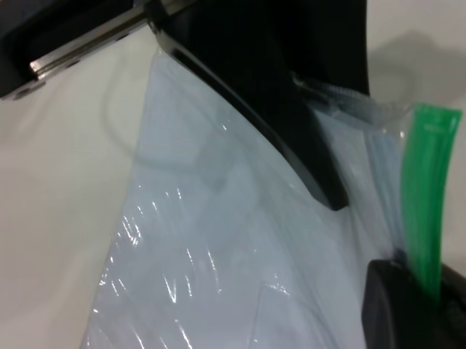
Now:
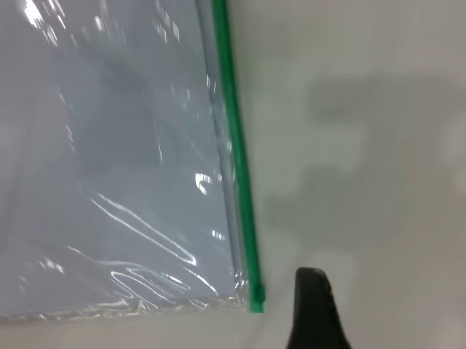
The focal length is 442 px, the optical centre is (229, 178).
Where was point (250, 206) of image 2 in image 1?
out of view
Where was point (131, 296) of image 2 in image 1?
out of view
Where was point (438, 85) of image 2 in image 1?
out of view
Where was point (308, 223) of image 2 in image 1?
out of view
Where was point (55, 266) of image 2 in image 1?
out of view
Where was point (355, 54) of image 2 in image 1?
out of view
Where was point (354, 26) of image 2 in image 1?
out of view
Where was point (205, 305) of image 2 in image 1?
out of view
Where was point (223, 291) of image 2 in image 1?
out of view
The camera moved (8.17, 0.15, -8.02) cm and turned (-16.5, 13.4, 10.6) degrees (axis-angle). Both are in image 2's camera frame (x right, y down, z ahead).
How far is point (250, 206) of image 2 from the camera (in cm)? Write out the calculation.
Match in image 1: out of view, so can't triangulate
Estimated depth ≈ 33.1 cm
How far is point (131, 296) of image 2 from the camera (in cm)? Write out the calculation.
Match in image 1: out of view, so can't triangulate
Estimated depth ≈ 35.3 cm
